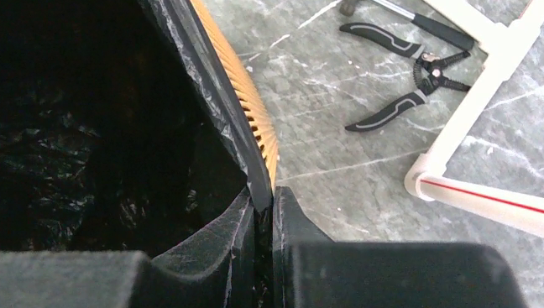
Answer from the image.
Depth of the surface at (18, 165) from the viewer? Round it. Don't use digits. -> twenty-seven centimetres
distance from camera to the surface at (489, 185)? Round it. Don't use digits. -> forty-five centimetres
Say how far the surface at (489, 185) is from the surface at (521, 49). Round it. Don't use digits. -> seventeen centimetres
